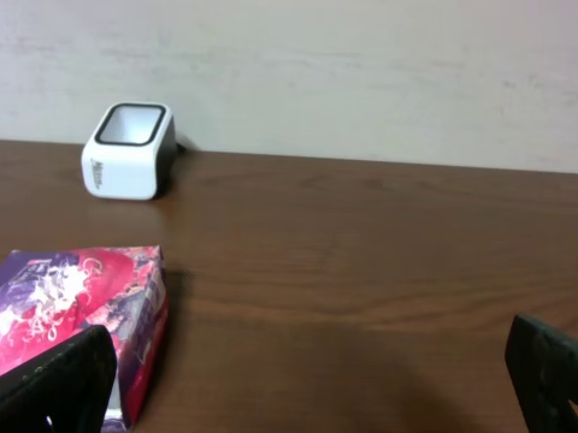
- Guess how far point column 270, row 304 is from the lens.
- 33.4cm
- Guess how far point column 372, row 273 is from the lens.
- 37.3cm
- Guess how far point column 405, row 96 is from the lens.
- 55.0cm
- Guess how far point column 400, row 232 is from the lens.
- 43.4cm
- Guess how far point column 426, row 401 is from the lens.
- 26.0cm
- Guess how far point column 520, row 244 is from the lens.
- 41.9cm
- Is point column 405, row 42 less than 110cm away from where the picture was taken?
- yes
